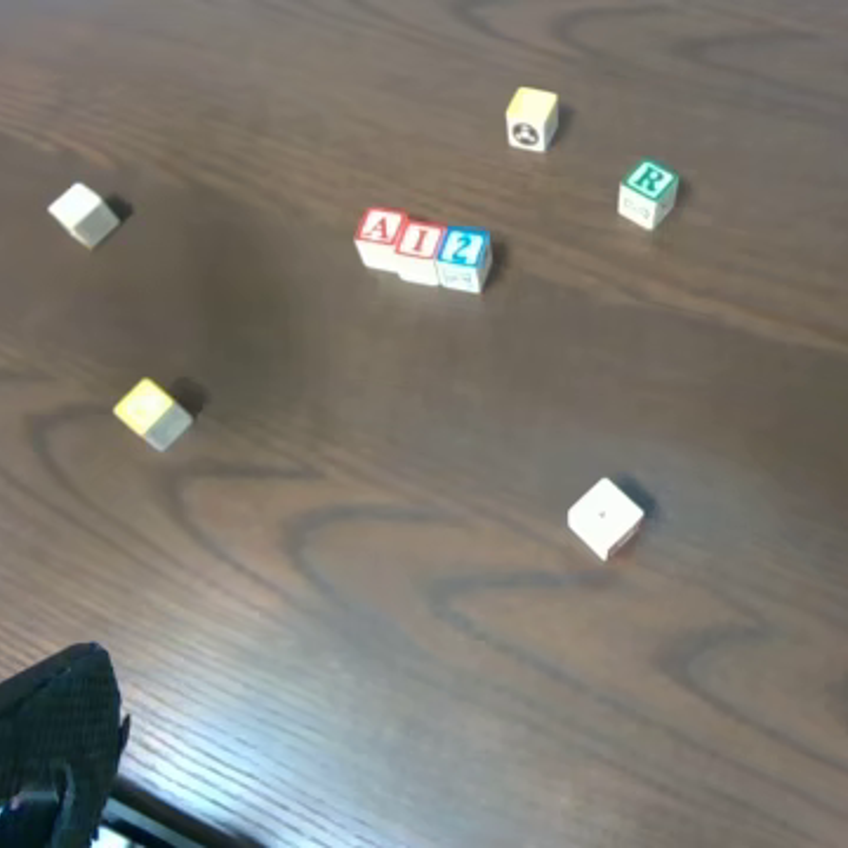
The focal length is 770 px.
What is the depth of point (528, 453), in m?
0.476
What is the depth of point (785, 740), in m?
0.395
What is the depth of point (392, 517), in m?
0.470
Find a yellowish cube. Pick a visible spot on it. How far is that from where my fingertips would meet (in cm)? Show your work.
Where the fingertips would meet: at (476, 700), depth ≈ 9.5 cm
Yellowish cube: at (147, 411), depth ≈ 48.5 cm
Ahead = object depth - fingertip depth = 48.5 - 9.5 = 39.0 cm
Right of the fingertips ≈ -21.0 cm
Down from the fingertips ≈ -4.1 cm
Distance = √(ahead² + right² + down²) = √(39.0² + (-21.0)² + (-4.1)²) = 44.5 cm
